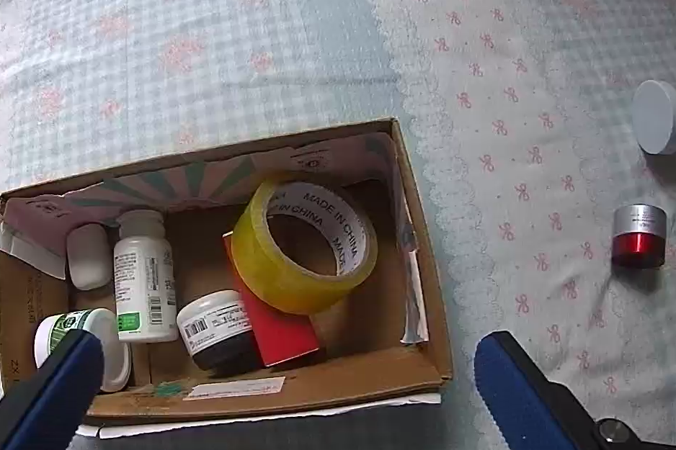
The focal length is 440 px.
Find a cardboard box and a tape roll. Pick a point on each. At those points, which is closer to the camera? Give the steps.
Cardboard box: pixel (386, 336), depth ≈ 32.3 cm
Tape roll: pixel (286, 284), depth ≈ 27.5 cm
Comparison: 27.5 < 32.3
Closer: tape roll
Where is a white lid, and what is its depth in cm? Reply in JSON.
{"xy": [134, 222], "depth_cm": 34.5}
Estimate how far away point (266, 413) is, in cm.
23.7
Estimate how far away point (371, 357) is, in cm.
29.8
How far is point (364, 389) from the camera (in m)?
0.238
